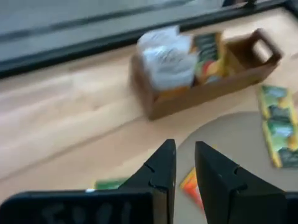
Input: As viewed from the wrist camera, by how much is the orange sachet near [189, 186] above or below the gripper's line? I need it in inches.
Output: Down: 4.7 inches
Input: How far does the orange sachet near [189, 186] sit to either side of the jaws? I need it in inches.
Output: Right: 0.6 inches
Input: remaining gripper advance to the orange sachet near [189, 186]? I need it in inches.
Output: About 4.5 inches
